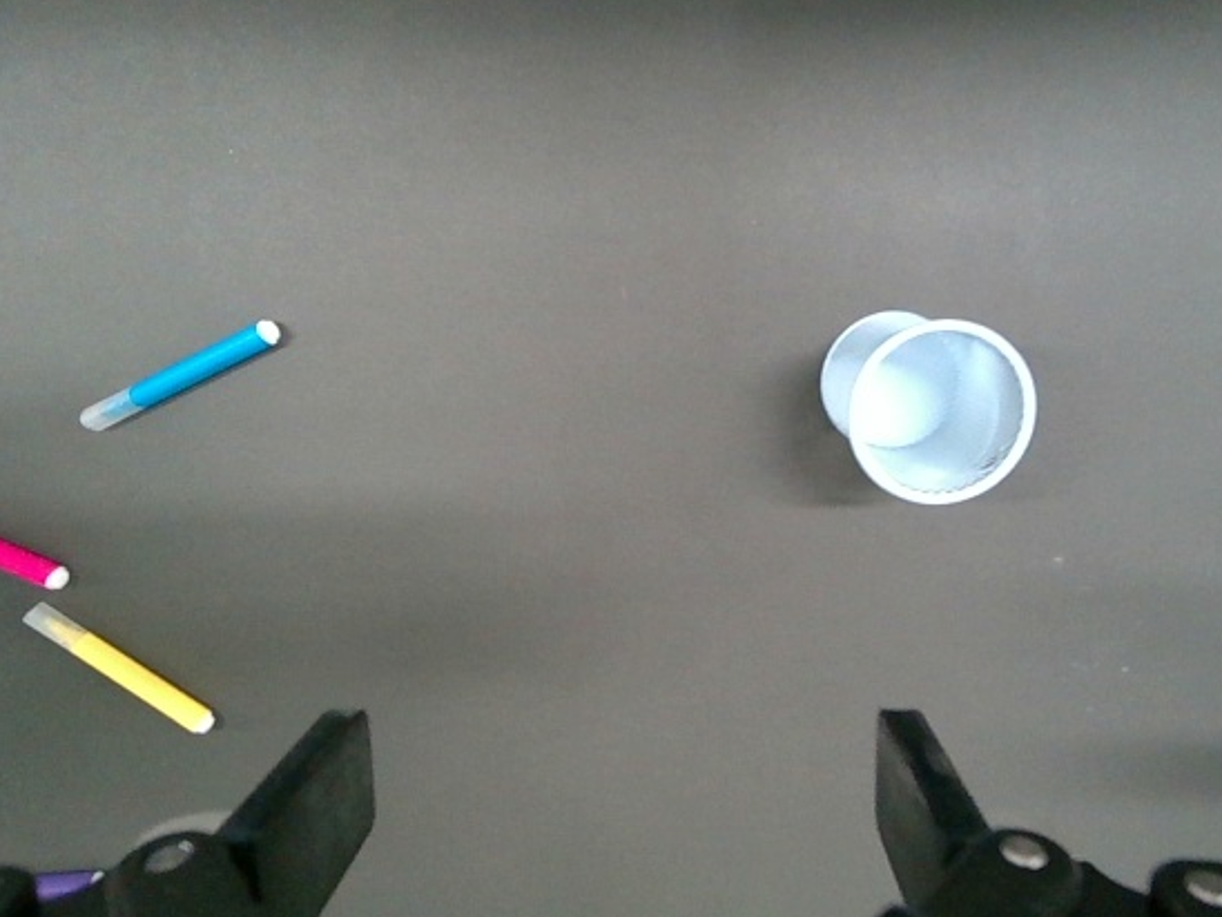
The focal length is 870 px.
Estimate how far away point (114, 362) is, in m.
0.52
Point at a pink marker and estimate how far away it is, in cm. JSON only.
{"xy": [25, 565], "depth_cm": 53.4}
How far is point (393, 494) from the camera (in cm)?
53.1
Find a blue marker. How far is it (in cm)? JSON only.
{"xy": [228, 353], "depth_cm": 50.4}
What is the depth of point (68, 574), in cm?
54.6
